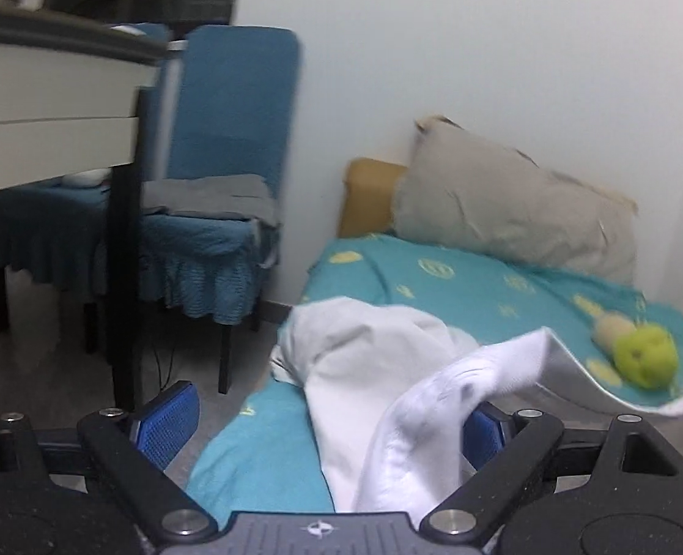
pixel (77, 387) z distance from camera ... 962 mm
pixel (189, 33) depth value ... 1178 mm
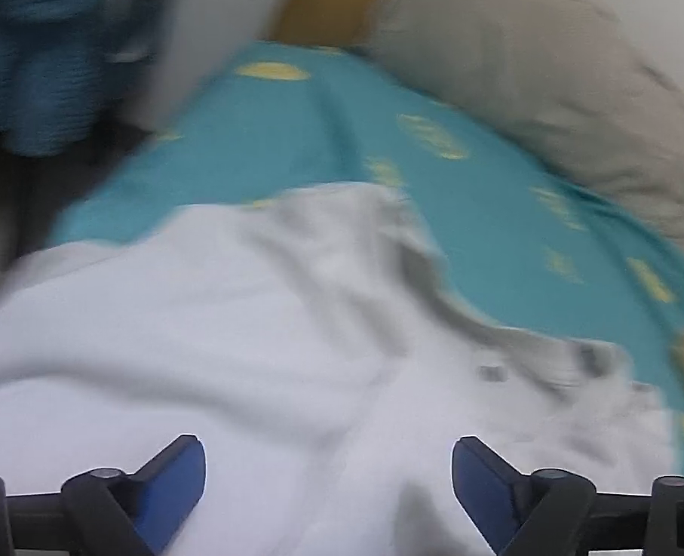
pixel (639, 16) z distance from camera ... 857 mm
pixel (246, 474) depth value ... 160 mm
